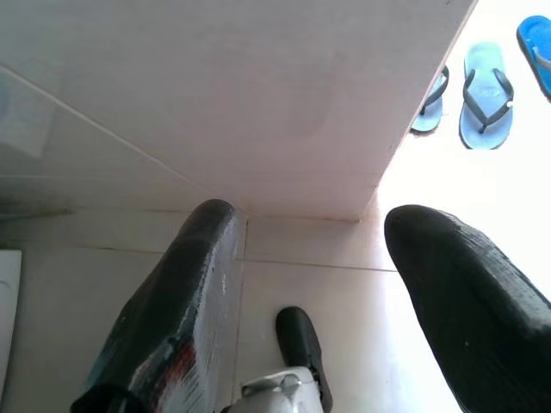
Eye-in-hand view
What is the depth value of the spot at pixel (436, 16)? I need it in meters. About 0.14 meters
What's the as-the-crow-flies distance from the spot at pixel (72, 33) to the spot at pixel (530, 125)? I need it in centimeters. About 79 centimeters
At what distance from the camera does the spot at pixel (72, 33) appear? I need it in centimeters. About 16 centimeters
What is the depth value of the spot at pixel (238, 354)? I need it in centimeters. About 64 centimeters
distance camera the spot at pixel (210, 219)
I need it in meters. About 0.08 meters
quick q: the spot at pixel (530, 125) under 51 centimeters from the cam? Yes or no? No
